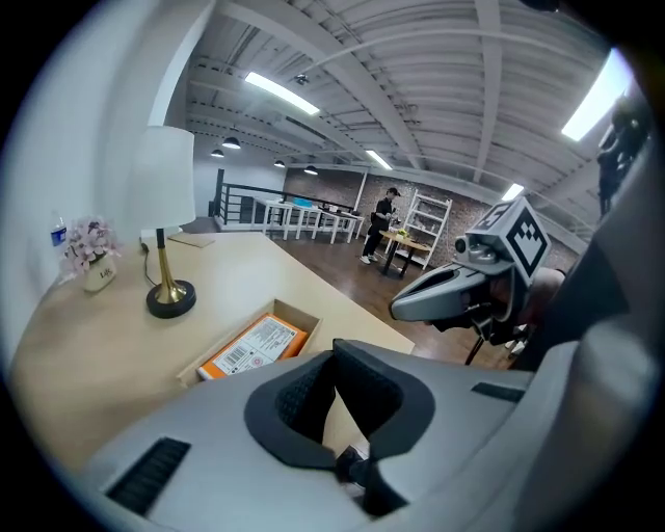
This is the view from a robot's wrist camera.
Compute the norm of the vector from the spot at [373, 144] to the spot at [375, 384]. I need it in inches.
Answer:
200.9
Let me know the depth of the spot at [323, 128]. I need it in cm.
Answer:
303.0
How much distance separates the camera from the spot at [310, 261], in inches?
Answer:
104.6
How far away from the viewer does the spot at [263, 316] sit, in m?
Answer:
0.270
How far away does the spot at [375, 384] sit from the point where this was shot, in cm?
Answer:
6.1
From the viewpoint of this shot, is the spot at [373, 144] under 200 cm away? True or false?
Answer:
False
